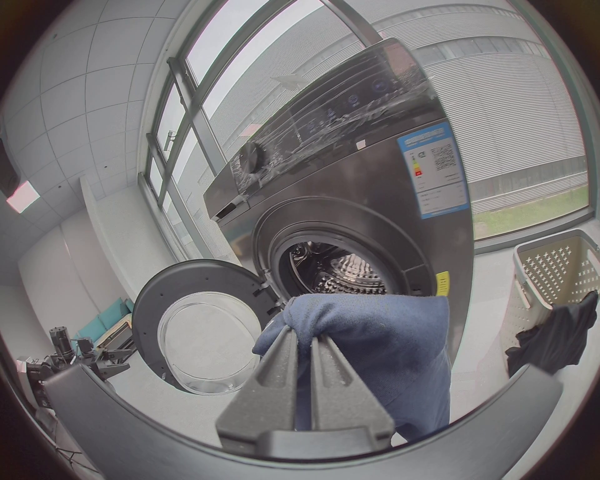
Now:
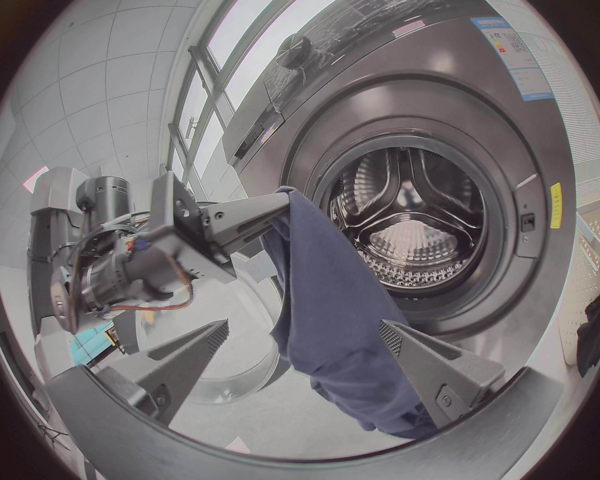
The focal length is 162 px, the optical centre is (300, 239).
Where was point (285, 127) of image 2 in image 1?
[251, 212]
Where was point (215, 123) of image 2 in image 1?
[192, 138]
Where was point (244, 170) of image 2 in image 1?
[224, 226]
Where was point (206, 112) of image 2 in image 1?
[183, 128]
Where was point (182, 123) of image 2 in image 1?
[160, 134]
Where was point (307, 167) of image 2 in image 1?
[269, 239]
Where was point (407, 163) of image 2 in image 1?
hidden
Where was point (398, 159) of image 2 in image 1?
hidden
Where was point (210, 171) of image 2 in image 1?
[189, 184]
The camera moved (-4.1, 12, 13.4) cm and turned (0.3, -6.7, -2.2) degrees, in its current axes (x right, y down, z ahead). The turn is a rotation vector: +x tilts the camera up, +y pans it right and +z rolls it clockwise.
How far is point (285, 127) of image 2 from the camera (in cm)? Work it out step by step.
In image 1: (251, 212)
Lens distortion: too large to triangulate
Depth by eye ≈ 23.4 cm
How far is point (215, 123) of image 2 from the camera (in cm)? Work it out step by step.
In image 1: (192, 138)
Lens distortion: too large to triangulate
Depth by eye ≈ 143.3 cm
